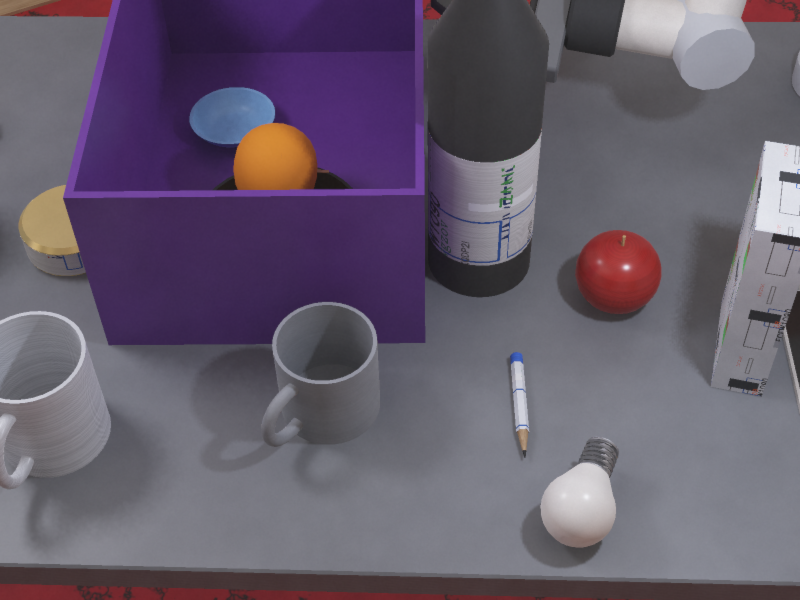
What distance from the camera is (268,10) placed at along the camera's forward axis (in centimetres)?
123.8

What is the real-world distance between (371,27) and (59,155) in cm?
32.7

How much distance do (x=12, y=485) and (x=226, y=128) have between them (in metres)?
0.43

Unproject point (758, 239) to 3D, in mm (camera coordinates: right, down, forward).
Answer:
(246, -42, 869)

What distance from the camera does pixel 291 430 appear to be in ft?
3.12

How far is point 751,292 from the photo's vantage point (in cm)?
90.9

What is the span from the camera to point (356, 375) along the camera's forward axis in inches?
36.17

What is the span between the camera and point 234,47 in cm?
127.3

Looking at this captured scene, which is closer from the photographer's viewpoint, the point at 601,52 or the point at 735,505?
the point at 735,505

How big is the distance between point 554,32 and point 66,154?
0.47m

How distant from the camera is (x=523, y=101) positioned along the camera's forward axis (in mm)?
912

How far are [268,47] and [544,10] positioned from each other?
33.5cm

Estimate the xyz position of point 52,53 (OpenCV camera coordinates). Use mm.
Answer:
(-354, -251, 1288)

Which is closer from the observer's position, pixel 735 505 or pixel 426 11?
pixel 735 505

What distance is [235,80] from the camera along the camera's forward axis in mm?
1250

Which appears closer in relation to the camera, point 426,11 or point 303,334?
point 303,334

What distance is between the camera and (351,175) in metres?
1.16

